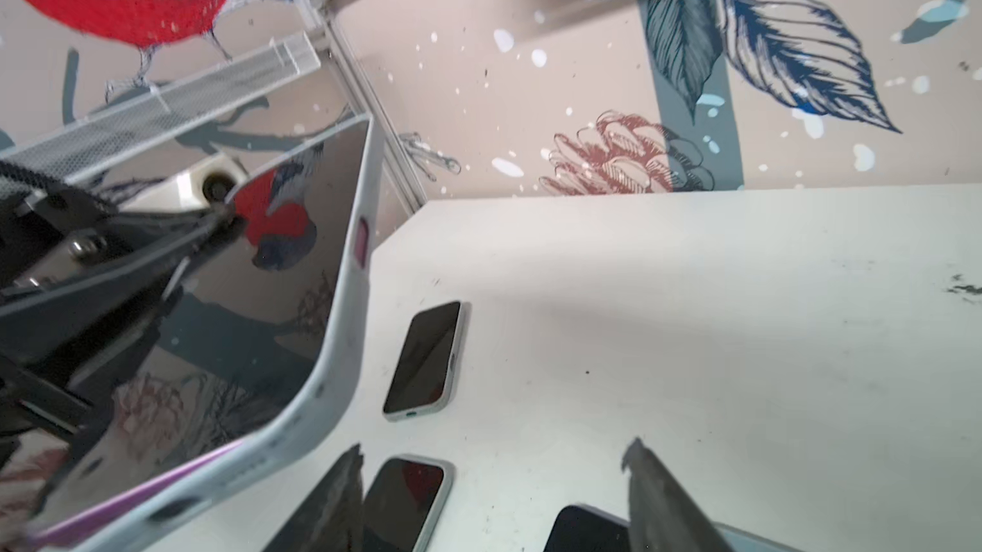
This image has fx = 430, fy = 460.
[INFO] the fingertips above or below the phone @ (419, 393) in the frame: below
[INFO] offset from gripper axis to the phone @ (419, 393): left by 8.1 cm, down by 25.8 cm
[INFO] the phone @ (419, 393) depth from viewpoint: 44.8 cm
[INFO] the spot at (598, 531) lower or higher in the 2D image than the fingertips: lower
